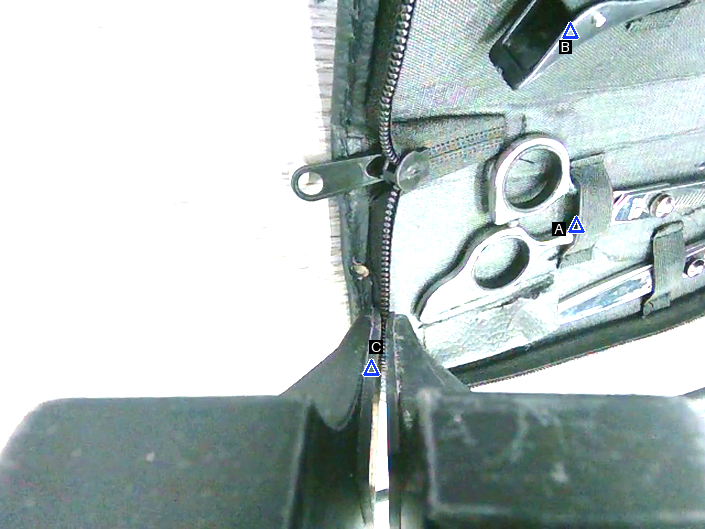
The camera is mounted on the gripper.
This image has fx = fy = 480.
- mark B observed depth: 116 mm
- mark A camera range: 163 mm
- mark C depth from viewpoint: 105 mm
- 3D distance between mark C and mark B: 97 mm
